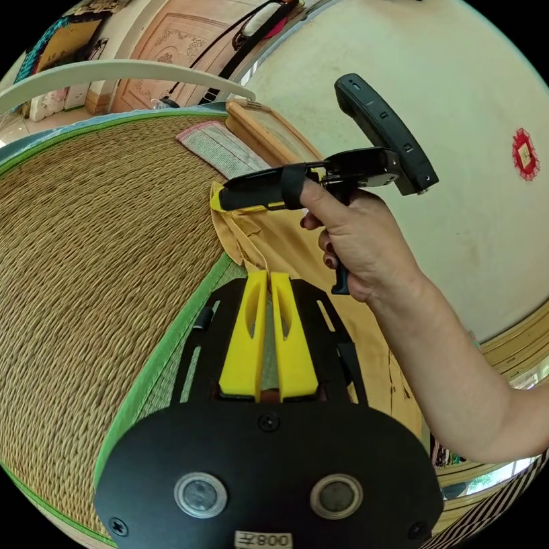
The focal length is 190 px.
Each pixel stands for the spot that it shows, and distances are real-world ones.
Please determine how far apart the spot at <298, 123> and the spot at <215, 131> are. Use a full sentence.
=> The distance separating the spot at <298, 123> and the spot at <215, 131> is roughly 0.743 m.
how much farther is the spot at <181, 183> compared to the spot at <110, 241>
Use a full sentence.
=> In this image, the spot at <181, 183> is behind the spot at <110, 241> by roughly 0.151 m.
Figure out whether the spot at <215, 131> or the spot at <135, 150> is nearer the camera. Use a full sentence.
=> In this photo, of the spot at <135, 150> and the spot at <215, 131>, the one closer to the camera is the spot at <135, 150>.
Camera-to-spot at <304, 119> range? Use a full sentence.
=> The range from the camera to the spot at <304, 119> is 0.944 m.
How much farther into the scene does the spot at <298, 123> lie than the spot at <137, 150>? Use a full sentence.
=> The distance from the camera to the spot at <298, 123> exceeds that to the spot at <137, 150> by 0.653 m.
